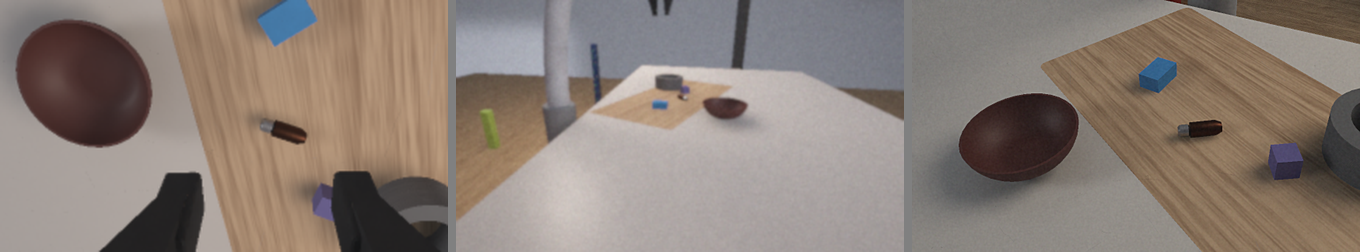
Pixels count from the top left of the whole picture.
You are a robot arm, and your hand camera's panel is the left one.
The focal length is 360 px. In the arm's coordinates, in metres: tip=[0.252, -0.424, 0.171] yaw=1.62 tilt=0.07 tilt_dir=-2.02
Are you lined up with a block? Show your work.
Block: at (286, 18)
Going straight down, the gripper lands at: (282, 15)
Gap right in the image ≈ 0.005 m
Gap up in the image ≈ -0.001 m
Image right, in the arm's axes = (cos(yaw), sin(yaw)) = (cos(1.62), sin(1.62)) = (-0.049, 0.999)
Image up, in the arm's axes = (-sin(yaw), cos(yaw)) = (-0.999, -0.049)
Move = gap right × image right + gap up × image up = 0.005 × (-0.049, 0.999) + (-0.001) × (-0.999, -0.049) = (0.001, 0.005) m
New position = tip + move = (0.252, -0.424) + (0.001, 0.005) = (0.253, -0.419) m
Length of the move = √(0.001² + 0.005²) = 0.005 m
Lined up (within 0.02 m)? 0.005 < 0.02, so yes
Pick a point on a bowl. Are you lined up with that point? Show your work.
Bowl: at (84, 83)
Going straight down, the gripper lands at: (282, 15)
Gap right in the image ≈ -0.210 m
Gap up in the image ≈ -0.073 m
Image right, in the arm's axes = (cos(yaw), sin(yaw)) = (cos(1.62), sin(1.62)) = (-0.049, 0.999)
Image up, in the arm's axes = (-sin(yaw), cos(yaw)) = (-0.999, -0.049)
Move = gap right × image right + gap up × image up = -0.210 × (-0.049, 0.999) + (-0.073) × (-0.999, -0.049) = (0.083, -0.206) m
New position = tip + move = (0.252, -0.424) + (0.083, -0.206) = (0.335, -0.630) m
Length of the move = √(0.083² + (-0.206)²) = 0.222 m
Lined up (within 0.02 m)? 0.222 ≥ 0.02, so no
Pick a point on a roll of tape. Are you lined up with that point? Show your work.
Roll of tape: at (441, 207)
Going straight down, the gripper lands at: (282, 15)
Gap right in the image ≈ 0.160 m
Gap up in the image ≈ -0.186 m
Image right, in the arm's axes = (cos(yaw), sin(yaw)) = (cos(1.62), sin(1.62)) = (-0.049, 0.999)
Image up, in the arm's axes = (-sin(yaw), cos(yaw)) = (-0.999, -0.049)
Move = gap right × image right + gap up × image up = 0.160 × (-0.049, 0.999) + (-0.186) × (-0.999, -0.049) = (0.178, 0.169) m
New position = tip + move = (0.252, -0.424) + (0.178, 0.169) = (0.430, -0.255) m
Length of the move = √(0.178² + 0.169²) = 0.245 m
Lined up (within 0.02 m)? 0.245 ≥ 0.02, so no
